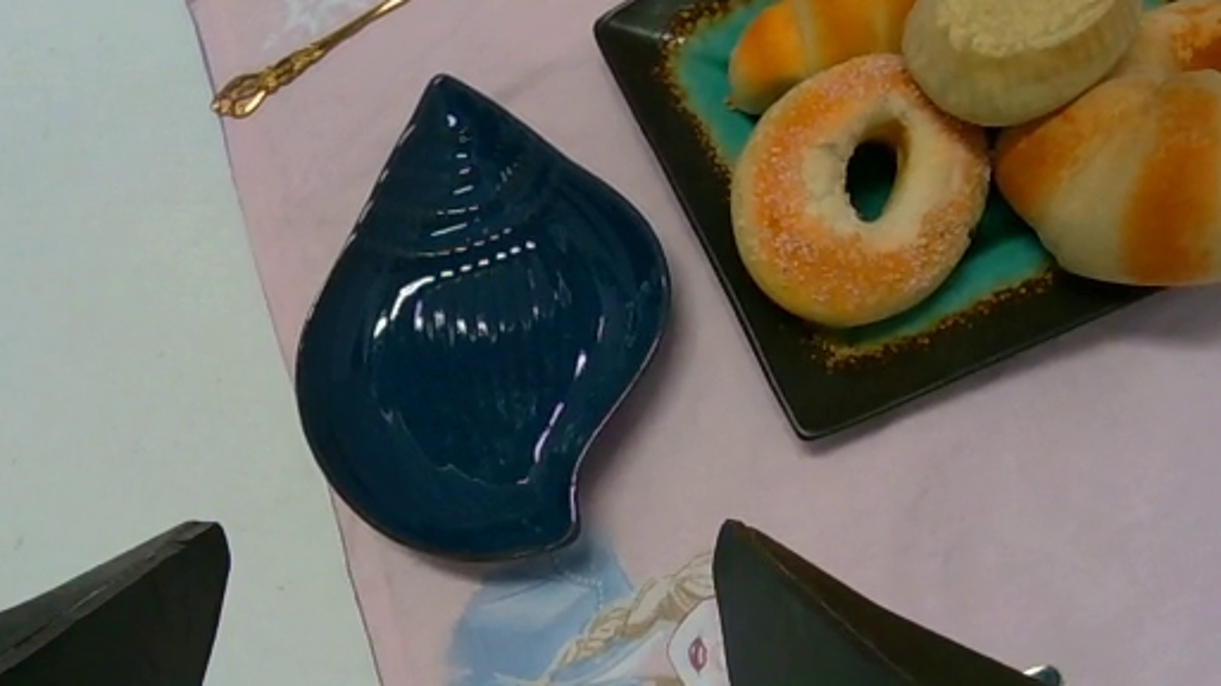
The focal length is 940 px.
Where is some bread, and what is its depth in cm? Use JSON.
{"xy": [1031, 13], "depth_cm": 28.0}
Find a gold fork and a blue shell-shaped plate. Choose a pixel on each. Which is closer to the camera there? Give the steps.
Gold fork: pixel (377, 5), depth ≈ 47.1 cm
Blue shell-shaped plate: pixel (484, 322), depth ≈ 38.1 cm
Depths: 38.1 < 47.1
Closer: blue shell-shaped plate
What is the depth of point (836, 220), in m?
0.317
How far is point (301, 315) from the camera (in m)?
0.444
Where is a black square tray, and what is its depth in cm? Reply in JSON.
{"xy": [865, 394], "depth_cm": 33.0}
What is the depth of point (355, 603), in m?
0.401
